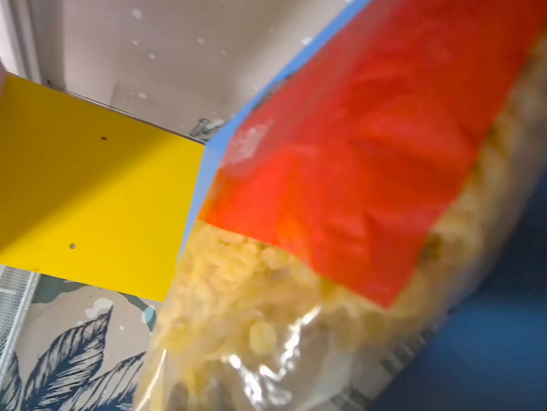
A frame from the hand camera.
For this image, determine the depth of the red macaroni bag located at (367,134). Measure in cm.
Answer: Around 8.3 cm.
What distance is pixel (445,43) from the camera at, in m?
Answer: Around 0.086 m.
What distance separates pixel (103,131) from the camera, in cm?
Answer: Around 37.6 cm.
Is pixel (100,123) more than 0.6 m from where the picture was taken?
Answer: No.
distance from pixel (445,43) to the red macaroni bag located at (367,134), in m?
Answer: Around 0.026 m.
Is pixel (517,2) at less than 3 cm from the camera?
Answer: No.
